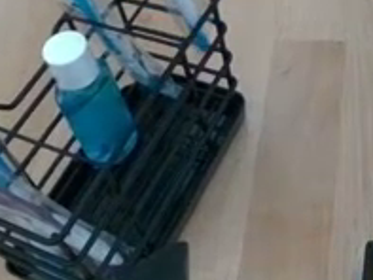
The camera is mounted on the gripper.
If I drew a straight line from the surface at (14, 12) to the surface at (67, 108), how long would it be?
The distance is about 19.3cm.
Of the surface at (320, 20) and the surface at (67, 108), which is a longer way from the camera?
The surface at (320, 20) is farther.
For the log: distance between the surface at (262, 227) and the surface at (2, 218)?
Around 14.5cm.
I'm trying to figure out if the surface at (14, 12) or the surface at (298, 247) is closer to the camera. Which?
The surface at (298, 247).
